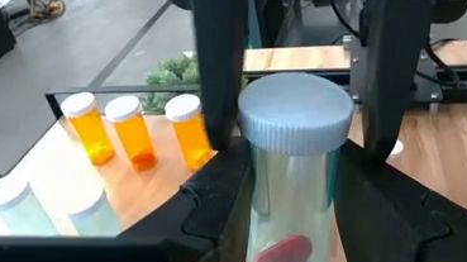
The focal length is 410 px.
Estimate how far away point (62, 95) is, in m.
0.43
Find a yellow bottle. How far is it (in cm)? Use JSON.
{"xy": [79, 108], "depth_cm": 33.4}
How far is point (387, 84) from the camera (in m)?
0.10
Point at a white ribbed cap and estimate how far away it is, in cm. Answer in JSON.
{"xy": [296, 108], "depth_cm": 9.7}
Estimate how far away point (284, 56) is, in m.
0.76
